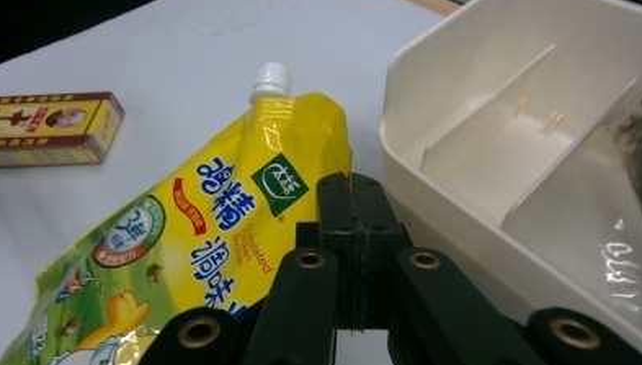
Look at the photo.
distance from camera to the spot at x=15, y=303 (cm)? 20.9 centimetres
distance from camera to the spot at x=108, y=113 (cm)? 27.8 centimetres
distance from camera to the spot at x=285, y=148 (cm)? 17.1 centimetres
